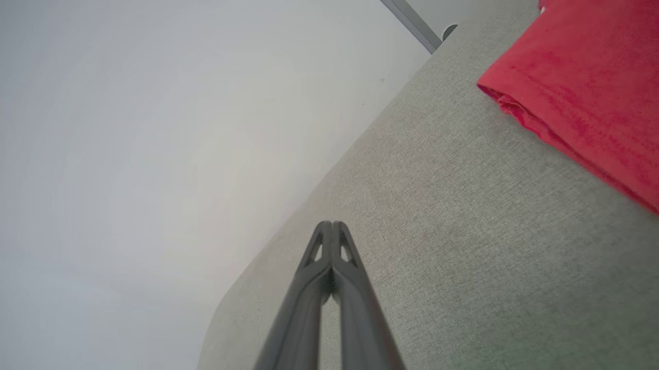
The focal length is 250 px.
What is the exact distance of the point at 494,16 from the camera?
257mm

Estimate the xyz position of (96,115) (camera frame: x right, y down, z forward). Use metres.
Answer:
(-0.437, -0.131, 0.464)

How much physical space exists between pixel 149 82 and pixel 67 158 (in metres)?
0.235

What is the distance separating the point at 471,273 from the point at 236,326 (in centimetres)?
42.9

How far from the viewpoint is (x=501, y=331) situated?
12.6 cm

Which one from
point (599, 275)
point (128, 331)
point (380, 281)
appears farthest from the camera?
point (128, 331)

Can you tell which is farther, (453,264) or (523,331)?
(453,264)

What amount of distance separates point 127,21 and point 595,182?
61.8 cm

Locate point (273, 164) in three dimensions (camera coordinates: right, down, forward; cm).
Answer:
(-12.1, -4.6, 57.1)

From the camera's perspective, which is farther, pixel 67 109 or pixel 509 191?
pixel 67 109

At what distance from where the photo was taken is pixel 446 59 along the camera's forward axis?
29.6 cm

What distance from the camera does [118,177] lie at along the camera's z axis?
0.526 meters

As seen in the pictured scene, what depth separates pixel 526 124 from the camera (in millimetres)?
151

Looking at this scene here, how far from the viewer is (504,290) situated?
13.2cm

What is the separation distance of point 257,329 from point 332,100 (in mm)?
450

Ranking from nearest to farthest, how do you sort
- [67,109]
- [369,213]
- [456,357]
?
[456,357] → [369,213] → [67,109]

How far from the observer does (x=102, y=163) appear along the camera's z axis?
50.8 cm

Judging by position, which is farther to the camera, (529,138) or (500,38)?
(500,38)

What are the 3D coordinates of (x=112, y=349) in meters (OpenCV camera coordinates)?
(-0.588, 0.451, 0.664)

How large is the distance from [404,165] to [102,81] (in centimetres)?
54.5

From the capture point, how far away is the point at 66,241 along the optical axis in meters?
0.571

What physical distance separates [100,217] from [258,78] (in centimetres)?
47.9

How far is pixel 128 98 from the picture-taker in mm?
464
